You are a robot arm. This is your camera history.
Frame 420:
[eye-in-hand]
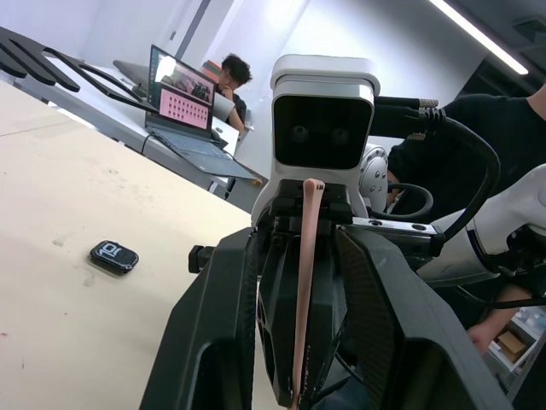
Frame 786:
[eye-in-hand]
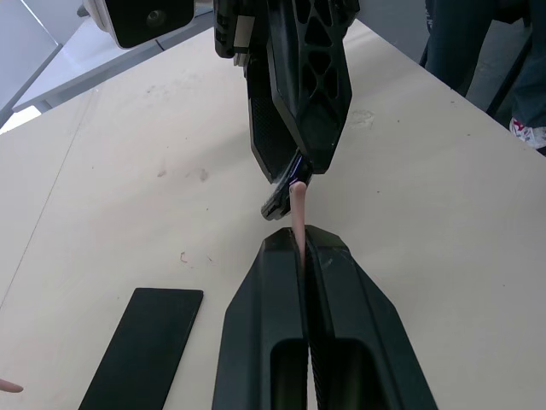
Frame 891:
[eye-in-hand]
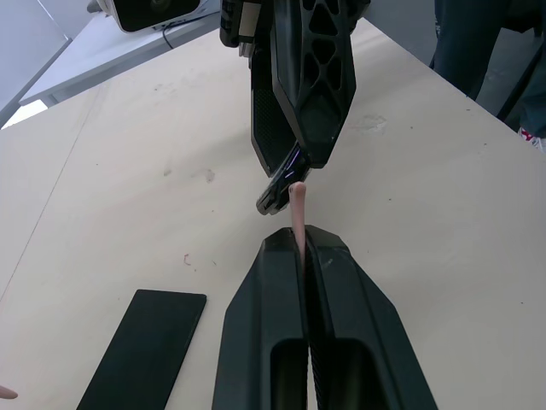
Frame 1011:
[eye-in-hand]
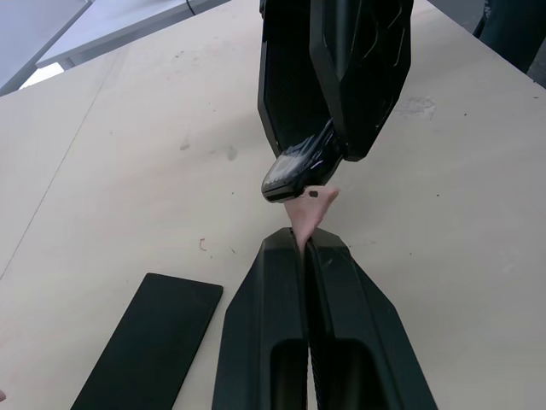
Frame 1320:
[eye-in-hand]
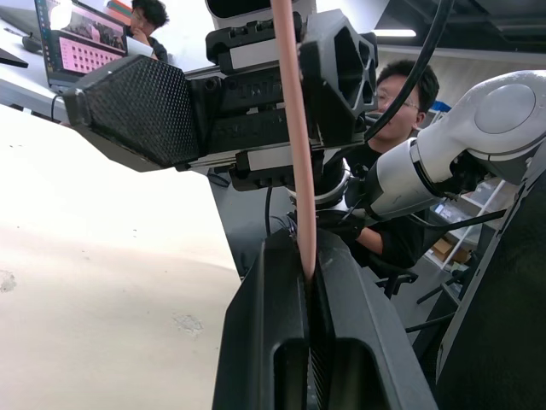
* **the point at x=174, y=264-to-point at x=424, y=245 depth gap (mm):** 675
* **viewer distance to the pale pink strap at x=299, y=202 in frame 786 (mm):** 87
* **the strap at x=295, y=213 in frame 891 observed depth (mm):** 91
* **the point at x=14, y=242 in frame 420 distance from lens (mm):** 277
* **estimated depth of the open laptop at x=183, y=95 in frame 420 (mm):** 1014
